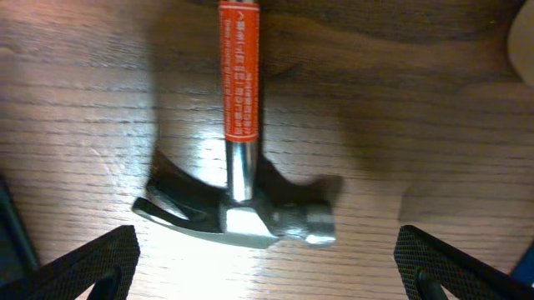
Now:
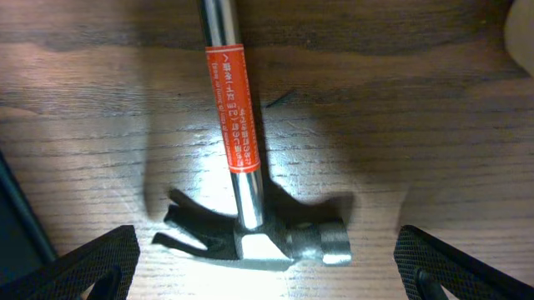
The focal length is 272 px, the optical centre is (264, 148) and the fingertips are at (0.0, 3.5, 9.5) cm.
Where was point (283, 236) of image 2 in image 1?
[270, 212]
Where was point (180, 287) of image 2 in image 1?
[152, 260]
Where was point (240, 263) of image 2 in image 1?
[221, 237]
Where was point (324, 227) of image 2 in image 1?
[311, 208]
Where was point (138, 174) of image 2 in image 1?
[123, 134]
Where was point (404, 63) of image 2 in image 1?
[411, 53]
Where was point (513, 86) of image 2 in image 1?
[506, 89]
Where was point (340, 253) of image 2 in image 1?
[324, 235]
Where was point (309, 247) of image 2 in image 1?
[295, 227]
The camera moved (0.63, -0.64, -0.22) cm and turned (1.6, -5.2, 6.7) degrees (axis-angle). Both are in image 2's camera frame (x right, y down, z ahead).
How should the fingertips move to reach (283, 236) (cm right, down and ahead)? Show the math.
In image 1: (270, 212)
Lens distortion: small
With the camera's turn undone = (270, 212) rotated by (-1.6, 5.2, -6.7) degrees = (303, 218)
Parallax in x = 303 - 283 = 20 px
Pixels from centre = 303 - 264 = 39 px
Depth = (focal length * move right - pixels from centre * move ahead) / parallax = (272 * 0.63 - 39 * (-0.22)) / 20 = (171.36 - (-8.58)) / 20 = 179.94 / 20 = 9.0 cm
Right of the camera = (x - centre x) * depth / focal length = (283 - 264) * 9.0 / 272 = 0.6 cm
Down from the camera = (y - centre y) * depth / focal length = (236 - 148) * 9.0 / 272 = 2.9 cm
From the fingertips = (right, down, depth) - fingertips = (0.6, 2.9, 9.0) - (0.0, 3.5, 9.5) = (0.6, -0.6, -0.5) cm
If I closed now, would that point be between the fingertips? yes
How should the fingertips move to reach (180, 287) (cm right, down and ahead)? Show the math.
In image 1: (152, 260)
Lens distortion: small
With the camera's turn undone = (152, 260) rotated by (-1.6, 5.2, -6.7) degrees = (192, 276)
Parallax in x = 192 - 180 = 12 px
Pixels from centre = 192 - 264 = -72 px
Depth = (focal length * move right - pixels from centre * move ahead) / parallax = (272 * 0.63 - (-72) * (-0.22)) / 12 = (171.36 - 15.84) / 12 = 155.52 / 12 = 13.0 cm
Right of the camera = (x - centre x) * depth / focal length = (180 - 264) * 13.0 / 272 = -4.0 cm
Down from the camera = (y - centre y) * depth / focal length = (287 - 148) * 13.0 / 272 = 6.6 cm
From the fingertips = (right, down, depth) - fingertips = (-4.0, 6.6, 13.0) - (0.0, 3.5, 9.5) = (-4.0, 3.1, 3.5) cm
If I closed now, would that point be between the fingertips? no
